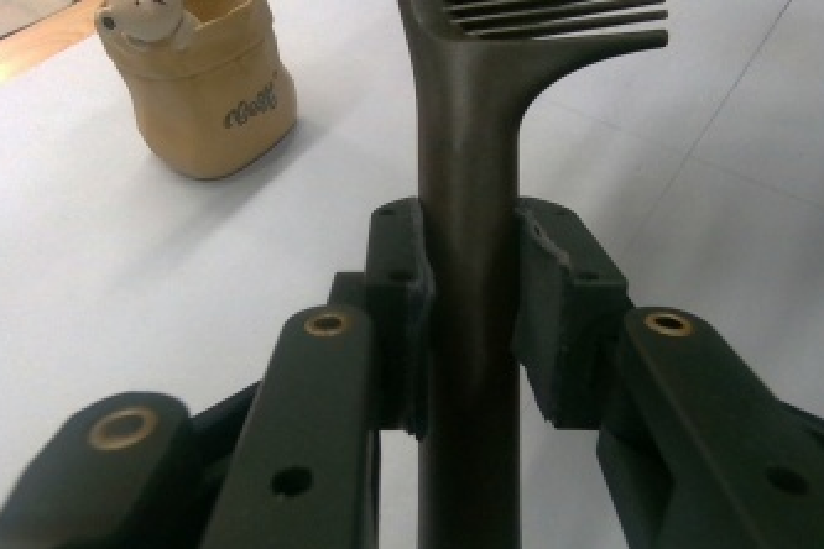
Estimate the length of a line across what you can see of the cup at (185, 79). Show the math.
Real size ≈ 7.5 cm
Edges: (132, 102), (276, 42)
Size in the image = √((276 - 132)² + (102 - 42)²) = 156 px
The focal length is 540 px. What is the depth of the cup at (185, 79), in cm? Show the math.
Depth = focal length · real size / size in the image = 540 · 7.5 / 156 = 26.0 cm
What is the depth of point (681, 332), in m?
0.078
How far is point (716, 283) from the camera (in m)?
0.241
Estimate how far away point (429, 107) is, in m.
0.105
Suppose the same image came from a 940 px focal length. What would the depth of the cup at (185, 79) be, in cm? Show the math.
Depth = focal length · real size / size in the image = 940 · 7.5 / 156 = 45.2 cm
